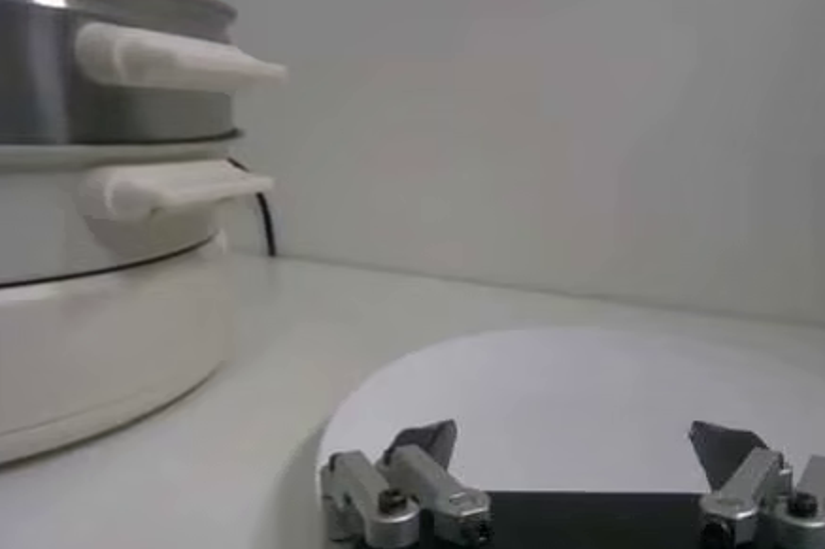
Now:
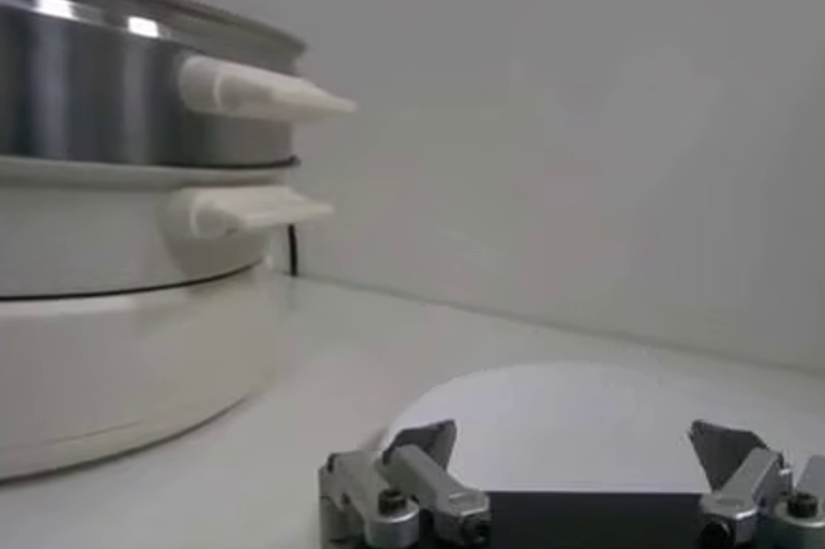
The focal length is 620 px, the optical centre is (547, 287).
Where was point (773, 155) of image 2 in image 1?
[751, 101]
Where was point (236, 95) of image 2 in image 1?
[140, 62]
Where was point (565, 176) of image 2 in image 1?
[537, 136]
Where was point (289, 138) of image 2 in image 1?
[229, 110]
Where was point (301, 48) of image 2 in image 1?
[229, 13]
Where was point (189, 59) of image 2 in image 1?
[86, 26]
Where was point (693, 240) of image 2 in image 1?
[673, 195]
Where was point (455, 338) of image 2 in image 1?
[432, 309]
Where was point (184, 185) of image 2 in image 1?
[101, 164]
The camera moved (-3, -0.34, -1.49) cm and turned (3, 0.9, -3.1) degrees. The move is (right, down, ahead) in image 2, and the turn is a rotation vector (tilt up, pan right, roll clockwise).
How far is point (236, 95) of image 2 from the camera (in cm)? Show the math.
Match in image 1: (140, 62)
Lens distortion: small
Without the rotation = (140, 62) rotated by (-3, -0.9, 3.1) degrees = (145, 74)
Disparity in x = 145 - 236 = -91 px
Pixels from centre = 145 - 547 = -402 px
Depth = (focal length · move right - pixels from centre · move ahead) / disparity = (620 · (-3) - (-402) · (-1.49)) / (-91) = (-1860 - 598.98) / (-91) = -2458.98 / (-91) = 27.0 cm
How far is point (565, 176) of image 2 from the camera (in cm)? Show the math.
Match in image 1: (537, 136)
Lens distortion: small
Without the rotation = (537, 136) rotated by (-3, -0.9, 3.1) degrees = (535, 169)
Disparity in x = 535 - 565 = -30 px
Pixels from centre = 535 - 547 = -12 px
Depth = (focal length · move right - pixels from centre · move ahead) / disparity = (620 · (-3) - (-12) · (-1.49)) / (-30) = (-1860 - 17.88) / (-30) = -1877.88 / (-30) = 62.6 cm
